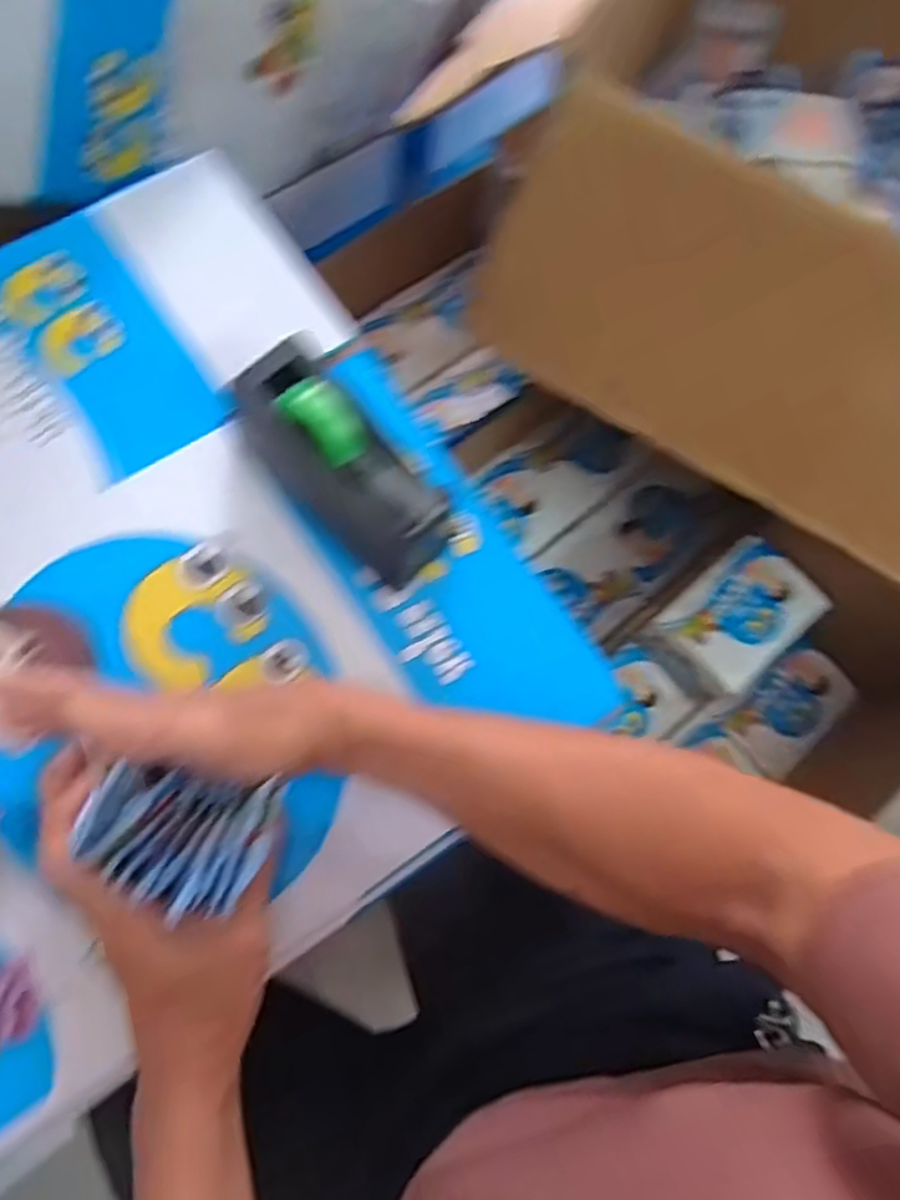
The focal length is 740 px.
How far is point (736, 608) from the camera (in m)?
0.707
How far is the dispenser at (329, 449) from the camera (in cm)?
44.4
